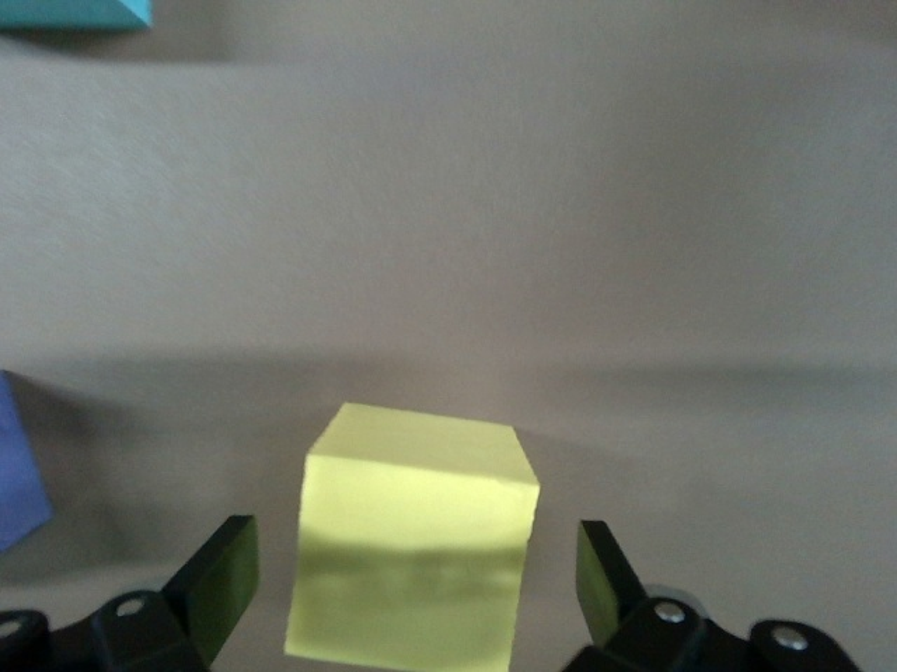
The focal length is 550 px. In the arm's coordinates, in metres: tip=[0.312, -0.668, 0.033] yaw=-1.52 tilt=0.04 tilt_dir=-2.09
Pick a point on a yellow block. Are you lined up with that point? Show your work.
Yellow block: pixel (414, 539)
Where the gripper would land: (418, 547)
Offset right in the picture ≈ 0.000 m
Offset up in the picture ≈ 0.010 m
Picture right, in the arm's axes = (cos(yaw), sin(yaw)) = (cos(-1.52), sin(-1.52)) = (0.051, -0.999)
Picture up, in the arm's axes = (-sin(yaw), cos(yaw)) = (0.999, 0.051)
Move = offset right × picture right + offset up × picture up = 0.000 × (0.051, -0.999) + 0.010 × (0.999, 0.051) = (0.010, 0.001) m
Goal = tip + move = (0.312, -0.668) + (0.010, 0.001) = (0.322, -0.667) m
Distance to move = √(0.010² + 0.001²) = 0.010 m
Lined up (within 0.02 m)? 0.010 < 0.02, so yes
